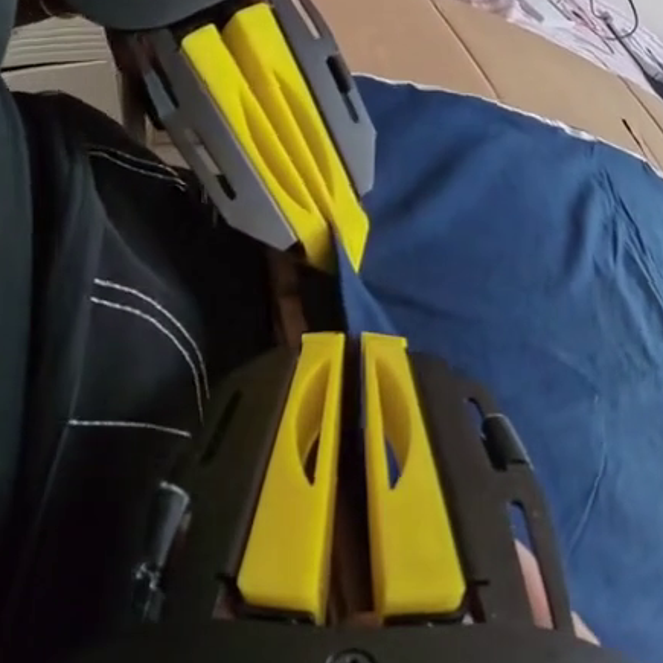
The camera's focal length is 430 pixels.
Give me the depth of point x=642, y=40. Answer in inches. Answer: Approximately 49.9 in.
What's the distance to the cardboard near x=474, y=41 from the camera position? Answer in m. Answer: Approximately 0.591 m.
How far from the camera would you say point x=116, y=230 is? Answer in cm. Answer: Approximately 22.4 cm.
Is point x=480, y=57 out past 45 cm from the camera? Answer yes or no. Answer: Yes.
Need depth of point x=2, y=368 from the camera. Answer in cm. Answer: Approximately 14.1 cm.
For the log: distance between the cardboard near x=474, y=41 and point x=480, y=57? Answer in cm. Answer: Approximately 5.6 cm.
